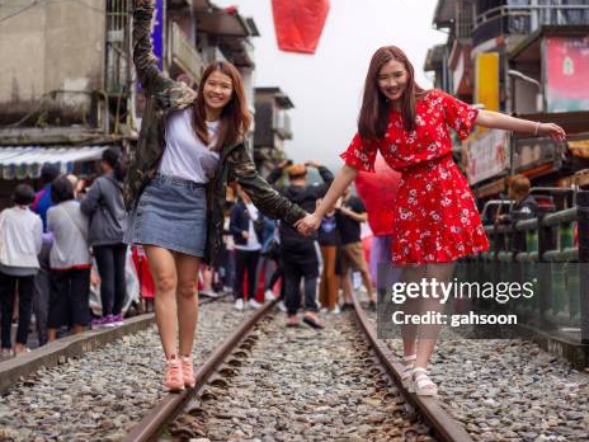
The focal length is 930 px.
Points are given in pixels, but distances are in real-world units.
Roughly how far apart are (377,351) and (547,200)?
23.7 feet

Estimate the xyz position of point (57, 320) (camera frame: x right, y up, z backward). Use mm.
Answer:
(-2351, -989, -9313)

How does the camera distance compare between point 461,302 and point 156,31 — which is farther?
point 156,31

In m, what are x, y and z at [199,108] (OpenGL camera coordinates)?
(-0.54, 0.65, -5.37)

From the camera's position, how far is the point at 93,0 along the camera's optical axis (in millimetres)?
21578

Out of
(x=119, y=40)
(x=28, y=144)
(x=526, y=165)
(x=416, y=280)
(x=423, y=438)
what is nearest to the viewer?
(x=423, y=438)

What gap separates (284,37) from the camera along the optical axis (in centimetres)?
1263

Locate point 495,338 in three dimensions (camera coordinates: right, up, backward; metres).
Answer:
(2.14, -1.25, -9.90)

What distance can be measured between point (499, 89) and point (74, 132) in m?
16.7

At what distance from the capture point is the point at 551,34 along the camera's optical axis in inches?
1065

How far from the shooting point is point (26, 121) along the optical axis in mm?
18342

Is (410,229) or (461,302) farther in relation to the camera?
(461,302)

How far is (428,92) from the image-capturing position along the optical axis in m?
5.44

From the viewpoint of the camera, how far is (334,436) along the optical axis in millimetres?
4923

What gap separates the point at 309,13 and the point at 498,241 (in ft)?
13.0

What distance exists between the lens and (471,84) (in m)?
36.4

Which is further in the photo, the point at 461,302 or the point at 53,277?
the point at 461,302

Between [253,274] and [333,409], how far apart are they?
948cm

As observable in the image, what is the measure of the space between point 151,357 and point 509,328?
13.0 ft

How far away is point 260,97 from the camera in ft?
210

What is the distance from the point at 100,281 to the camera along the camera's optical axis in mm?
9736

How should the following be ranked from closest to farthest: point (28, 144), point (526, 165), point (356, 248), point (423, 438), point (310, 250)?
point (423, 438)
point (310, 250)
point (356, 248)
point (28, 144)
point (526, 165)

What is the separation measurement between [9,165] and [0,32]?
3039 millimetres
